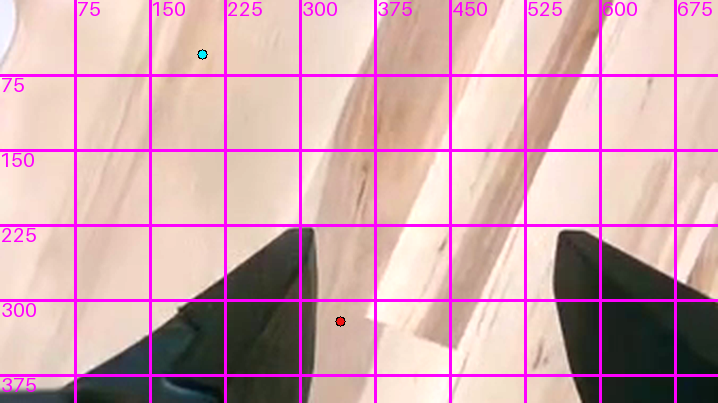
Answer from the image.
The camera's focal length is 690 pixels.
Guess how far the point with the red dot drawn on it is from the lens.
0.301 m
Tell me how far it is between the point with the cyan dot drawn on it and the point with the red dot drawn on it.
0.126 m
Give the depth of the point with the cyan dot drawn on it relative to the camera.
0.272 m
